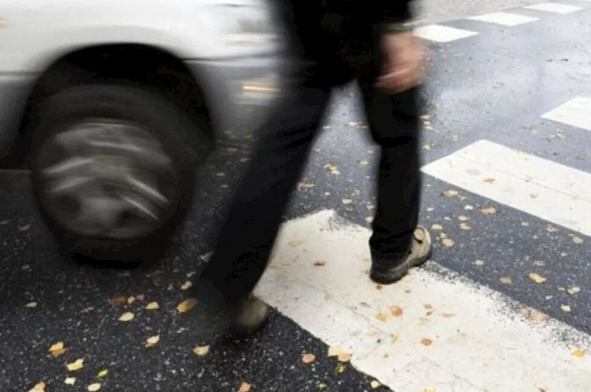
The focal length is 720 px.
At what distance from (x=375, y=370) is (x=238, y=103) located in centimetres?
137

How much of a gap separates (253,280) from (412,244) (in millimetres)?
932

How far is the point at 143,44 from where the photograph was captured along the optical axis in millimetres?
3239

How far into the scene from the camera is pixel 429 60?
704 centimetres

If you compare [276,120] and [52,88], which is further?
[52,88]

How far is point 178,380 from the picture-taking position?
282 cm

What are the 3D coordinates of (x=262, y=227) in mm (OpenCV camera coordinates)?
(-128, 125, 2844)

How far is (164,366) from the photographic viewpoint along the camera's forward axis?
2.89m

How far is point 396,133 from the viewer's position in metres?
2.93

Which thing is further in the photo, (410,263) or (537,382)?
(410,263)

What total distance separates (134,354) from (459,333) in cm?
136

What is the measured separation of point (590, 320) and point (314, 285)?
4.06ft

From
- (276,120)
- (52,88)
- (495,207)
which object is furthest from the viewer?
(495,207)

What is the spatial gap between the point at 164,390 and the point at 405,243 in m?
1.25

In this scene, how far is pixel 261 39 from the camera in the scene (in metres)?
3.38

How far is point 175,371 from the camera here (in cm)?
286

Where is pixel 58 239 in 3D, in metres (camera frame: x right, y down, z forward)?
(-1.19, 0.22, 3.66)

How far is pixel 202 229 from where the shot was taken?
3871 mm

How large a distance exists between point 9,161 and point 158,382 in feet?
4.69

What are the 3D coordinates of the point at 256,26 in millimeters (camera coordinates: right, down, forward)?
(-185, -803, 3407)

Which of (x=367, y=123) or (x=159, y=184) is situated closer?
(x=367, y=123)

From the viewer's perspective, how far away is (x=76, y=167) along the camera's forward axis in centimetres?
342

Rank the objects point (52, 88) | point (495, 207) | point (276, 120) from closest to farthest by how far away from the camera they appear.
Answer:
point (276, 120), point (52, 88), point (495, 207)
